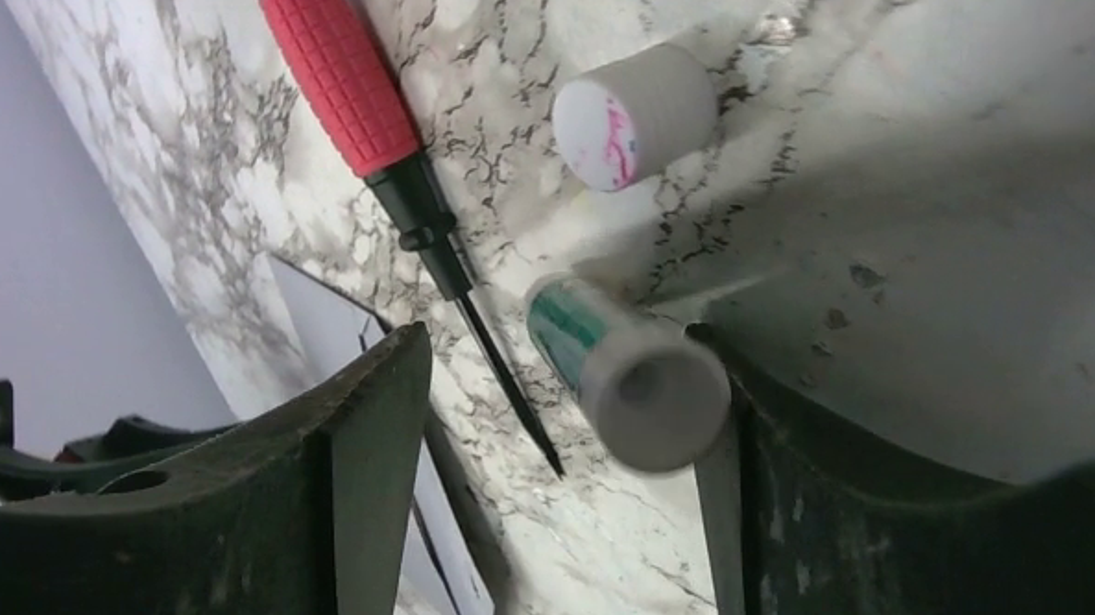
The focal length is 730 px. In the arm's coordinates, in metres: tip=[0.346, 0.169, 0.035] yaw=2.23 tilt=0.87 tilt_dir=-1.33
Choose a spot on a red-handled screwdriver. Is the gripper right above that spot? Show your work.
Red-handled screwdriver: at (325, 43)
Going straight down, the gripper lands at: (632, 296)
Offset right in the image ≈ -0.089 m
Offset up in the image ≈ 0.044 m
Image right, in the arm's axes = (cos(yaw), sin(yaw)) = (cos(2.23), sin(2.23)) = (-0.612, 0.790)
Image up, in the arm's axes = (-sin(yaw), cos(yaw)) = (-0.790, -0.612)
Move = offset right * image right + offset up * image up = -0.089 * (-0.612, 0.790) + 0.044 * (-0.790, -0.612) = (0.020, -0.097) m
Goal = tip + move = (0.346, 0.169) + (0.020, -0.097) = (0.366, 0.072) m
Distance to move = sqrt(0.020^2 + (-0.097)^2) = 0.099 m
Lined up (within 0.02 m)? 0.099 >= 0.02, so no
